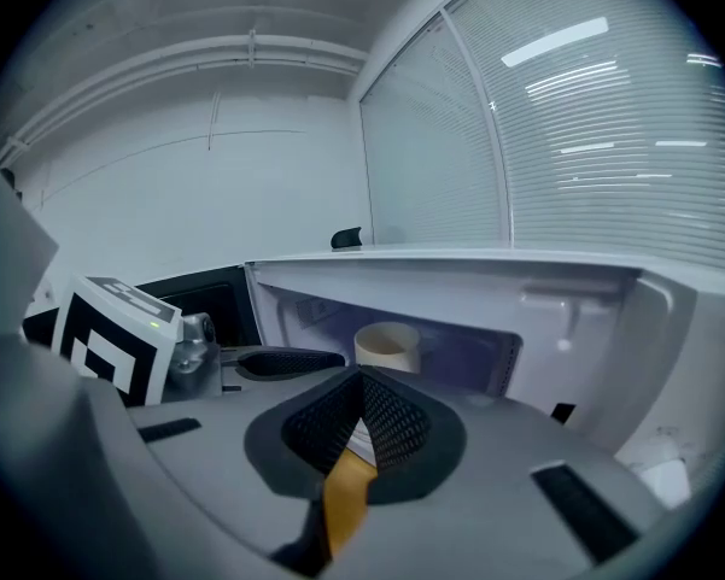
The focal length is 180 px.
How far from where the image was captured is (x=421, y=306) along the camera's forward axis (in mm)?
91

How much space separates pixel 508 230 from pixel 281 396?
2.878 ft

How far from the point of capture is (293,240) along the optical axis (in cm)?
154.9

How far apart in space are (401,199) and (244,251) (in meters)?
1.346

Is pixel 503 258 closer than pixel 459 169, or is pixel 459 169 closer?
pixel 503 258

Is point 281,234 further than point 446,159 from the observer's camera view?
Yes

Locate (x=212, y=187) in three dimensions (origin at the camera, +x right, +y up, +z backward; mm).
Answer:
(-1299, 878, -1175)

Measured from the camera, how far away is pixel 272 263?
0.630ft

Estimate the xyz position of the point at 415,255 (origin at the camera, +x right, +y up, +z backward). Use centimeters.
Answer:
(2.6, 1.7, -8.5)

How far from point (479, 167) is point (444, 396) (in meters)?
0.947

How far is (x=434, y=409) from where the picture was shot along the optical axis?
63 mm

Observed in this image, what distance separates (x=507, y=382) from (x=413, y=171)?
1242 mm

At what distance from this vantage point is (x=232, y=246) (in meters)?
1.342

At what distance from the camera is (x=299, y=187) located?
1485 millimetres

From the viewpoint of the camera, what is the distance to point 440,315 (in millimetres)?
86

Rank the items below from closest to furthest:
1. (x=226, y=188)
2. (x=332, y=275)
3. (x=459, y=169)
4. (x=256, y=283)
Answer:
(x=332, y=275) < (x=256, y=283) < (x=459, y=169) < (x=226, y=188)

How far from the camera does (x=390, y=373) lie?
96 millimetres

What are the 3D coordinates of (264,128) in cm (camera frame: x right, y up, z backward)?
(-92.7, 152.4, -123.8)

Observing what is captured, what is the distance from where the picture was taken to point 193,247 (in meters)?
1.198

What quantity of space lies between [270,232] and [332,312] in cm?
140.3

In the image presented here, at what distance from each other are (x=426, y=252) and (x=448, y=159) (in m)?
1.021

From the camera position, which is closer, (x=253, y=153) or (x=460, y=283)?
(x=460, y=283)

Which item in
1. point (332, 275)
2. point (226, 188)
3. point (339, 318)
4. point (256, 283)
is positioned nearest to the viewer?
point (332, 275)
